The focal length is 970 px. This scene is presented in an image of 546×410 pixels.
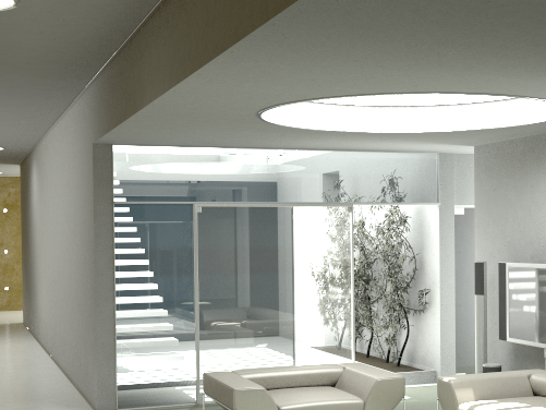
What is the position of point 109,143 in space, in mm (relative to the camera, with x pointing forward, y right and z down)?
(9952, -1626, -610)

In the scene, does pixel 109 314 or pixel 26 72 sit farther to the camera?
pixel 109 314

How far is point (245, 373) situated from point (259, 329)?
81.8 inches

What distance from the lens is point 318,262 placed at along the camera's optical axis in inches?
418

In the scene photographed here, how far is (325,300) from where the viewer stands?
10620 mm

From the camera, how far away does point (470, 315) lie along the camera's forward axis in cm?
1142

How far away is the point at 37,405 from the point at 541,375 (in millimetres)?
5416

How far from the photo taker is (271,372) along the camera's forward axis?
8.37 m

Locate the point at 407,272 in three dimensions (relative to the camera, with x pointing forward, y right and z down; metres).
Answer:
(11.94, 1.67, 0.83)

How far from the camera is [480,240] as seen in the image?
33.5 feet

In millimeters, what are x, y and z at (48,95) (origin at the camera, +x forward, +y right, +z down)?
(10821, -2408, -1173)

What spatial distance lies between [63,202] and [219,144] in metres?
3.39

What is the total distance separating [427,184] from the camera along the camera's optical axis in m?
11.1

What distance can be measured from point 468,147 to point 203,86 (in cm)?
500

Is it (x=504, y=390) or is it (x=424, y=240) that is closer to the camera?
(x=504, y=390)

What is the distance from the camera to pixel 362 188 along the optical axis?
1084 centimetres

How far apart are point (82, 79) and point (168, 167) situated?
1228 millimetres

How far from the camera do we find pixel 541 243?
9.09m

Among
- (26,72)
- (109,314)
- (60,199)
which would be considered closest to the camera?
(26,72)

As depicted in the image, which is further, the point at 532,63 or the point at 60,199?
the point at 60,199

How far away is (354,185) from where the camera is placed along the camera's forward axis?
10.8m

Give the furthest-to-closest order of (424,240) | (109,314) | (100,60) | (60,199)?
(60,199), (424,240), (109,314), (100,60)

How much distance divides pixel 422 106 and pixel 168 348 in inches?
144
